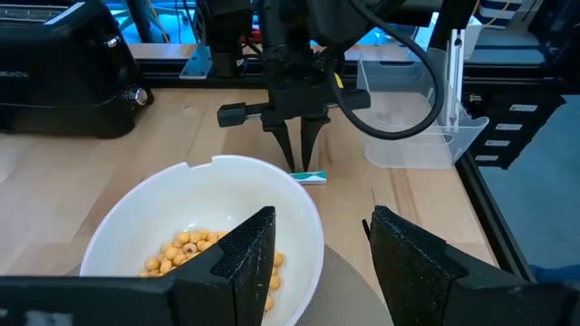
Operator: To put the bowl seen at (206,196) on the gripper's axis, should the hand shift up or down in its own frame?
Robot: Down
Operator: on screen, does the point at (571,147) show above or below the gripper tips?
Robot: Above
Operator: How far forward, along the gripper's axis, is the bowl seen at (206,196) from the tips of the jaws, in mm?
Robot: Around 175 millimetres
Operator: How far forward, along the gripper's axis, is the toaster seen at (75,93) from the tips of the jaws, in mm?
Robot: Around 302 millimetres
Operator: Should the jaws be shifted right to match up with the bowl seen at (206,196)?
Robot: No
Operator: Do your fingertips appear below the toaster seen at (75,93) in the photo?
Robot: Yes
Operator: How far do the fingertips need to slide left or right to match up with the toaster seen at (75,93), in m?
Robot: 0.303 metres left
